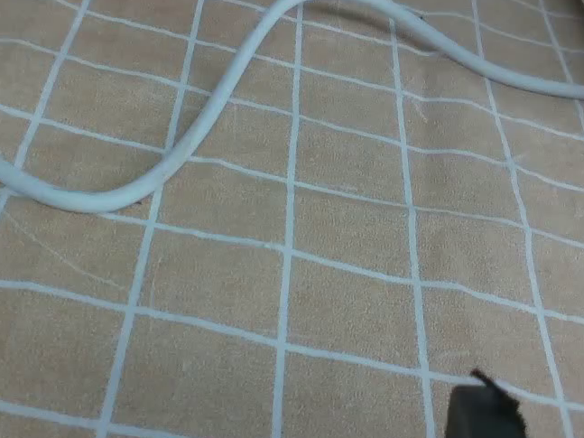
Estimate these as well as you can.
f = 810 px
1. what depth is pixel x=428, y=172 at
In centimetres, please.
34.7 cm
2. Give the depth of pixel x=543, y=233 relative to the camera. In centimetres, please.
34.5 cm
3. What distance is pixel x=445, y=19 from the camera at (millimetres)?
449 mm
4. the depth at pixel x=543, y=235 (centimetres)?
34.4 cm
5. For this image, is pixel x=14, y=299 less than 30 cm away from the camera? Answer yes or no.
yes
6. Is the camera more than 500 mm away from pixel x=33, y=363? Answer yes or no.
no
